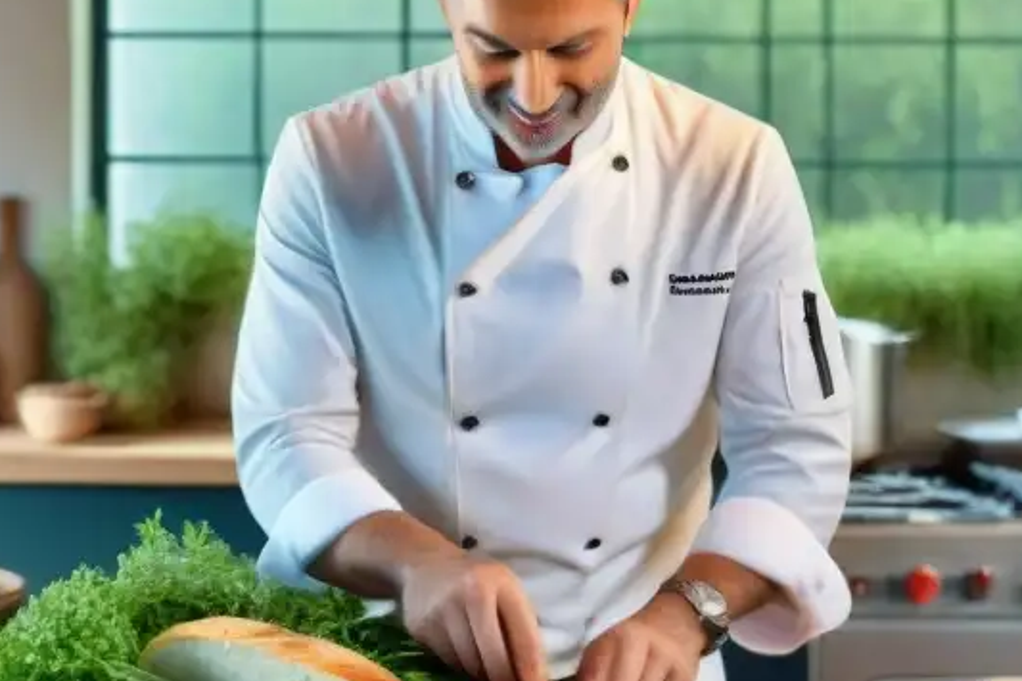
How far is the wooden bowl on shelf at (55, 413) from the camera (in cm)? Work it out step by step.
Edge pixels: (15, 408), (106, 408)
True size ≈ 18.2 cm
Apparent size = 106 - 15 = 91 px
Focal length ≈ 2170 px
Distance from the camera = focal length × true size / apparent size = 2170 × 18.2 / 91 = 434.0 cm
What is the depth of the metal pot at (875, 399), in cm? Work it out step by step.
Edge pixels: (854, 317), (870, 461)
True size ≈ 28.5 cm
Apparent size = √((870 - 854)² + (461 - 317)²) = 145 px
Distance from the camera = focal length × true size / apparent size = 2170 × 28.5 / 145 = 426.5 cm
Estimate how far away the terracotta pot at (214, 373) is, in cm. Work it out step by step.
Edge pixels: (219, 315), (208, 420)
True size ≈ 23.3 cm
Apparent size = √((219 - 208)² + (420 - 315)²) = 106 px
Distance from the camera = focal length × true size / apparent size = 2170 × 23.3 / 106 = 477.0 cm
